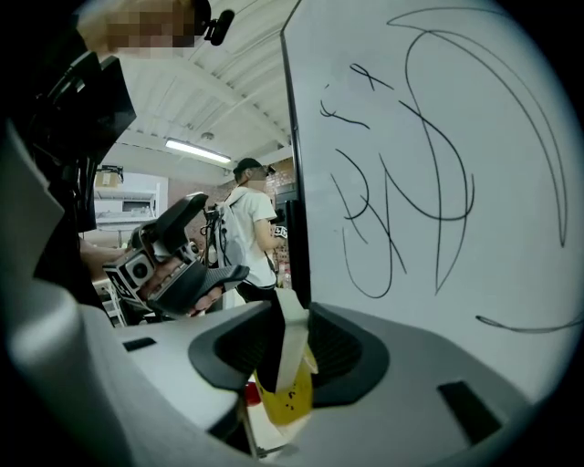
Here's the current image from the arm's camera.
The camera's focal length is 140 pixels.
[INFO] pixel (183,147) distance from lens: 63.7 inches.
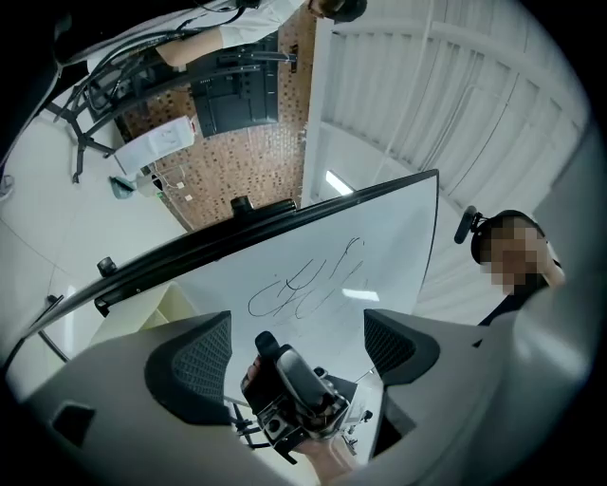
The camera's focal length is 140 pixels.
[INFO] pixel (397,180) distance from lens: 10.4 inches.
